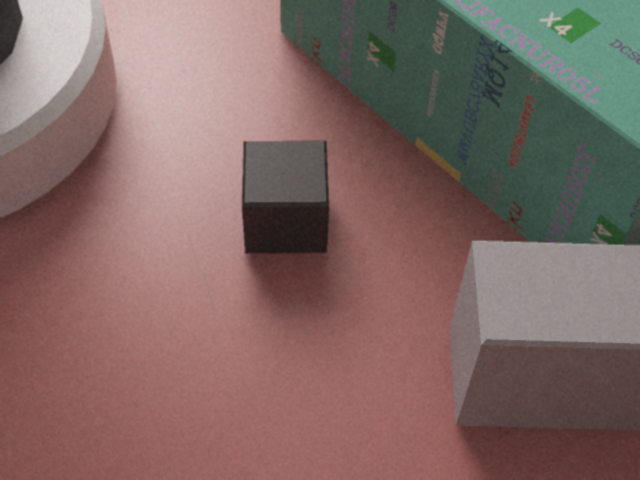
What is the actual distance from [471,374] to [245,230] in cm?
9.1

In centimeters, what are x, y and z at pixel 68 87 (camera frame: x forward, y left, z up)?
(31.8, 8.3, 5.1)

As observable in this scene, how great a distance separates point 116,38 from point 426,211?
145mm

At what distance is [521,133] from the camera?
0.979ft

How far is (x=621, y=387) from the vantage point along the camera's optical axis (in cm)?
26.4

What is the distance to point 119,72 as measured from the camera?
37.0 cm

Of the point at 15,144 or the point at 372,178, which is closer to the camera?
the point at 15,144

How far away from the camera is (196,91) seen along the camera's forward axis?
1.198 ft

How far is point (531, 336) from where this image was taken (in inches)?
9.72

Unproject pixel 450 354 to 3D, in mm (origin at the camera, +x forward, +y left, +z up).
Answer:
(301, -41, -36)

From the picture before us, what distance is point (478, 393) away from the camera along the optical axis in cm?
26.8

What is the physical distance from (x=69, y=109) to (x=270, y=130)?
0.243 ft

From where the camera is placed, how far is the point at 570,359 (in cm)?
25.1

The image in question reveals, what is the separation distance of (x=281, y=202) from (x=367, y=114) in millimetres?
76

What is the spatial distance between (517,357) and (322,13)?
0.526ft

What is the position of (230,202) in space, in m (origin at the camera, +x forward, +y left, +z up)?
(0.334, 0.031, 0.013)

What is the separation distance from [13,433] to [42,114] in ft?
0.334

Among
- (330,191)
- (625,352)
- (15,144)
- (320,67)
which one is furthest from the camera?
(320,67)

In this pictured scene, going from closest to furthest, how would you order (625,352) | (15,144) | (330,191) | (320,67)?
(625,352), (15,144), (330,191), (320,67)

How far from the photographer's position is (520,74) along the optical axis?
0.932 ft

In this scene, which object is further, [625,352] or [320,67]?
[320,67]

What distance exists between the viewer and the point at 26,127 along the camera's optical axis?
308 millimetres

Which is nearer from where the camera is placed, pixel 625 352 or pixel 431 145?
pixel 625 352
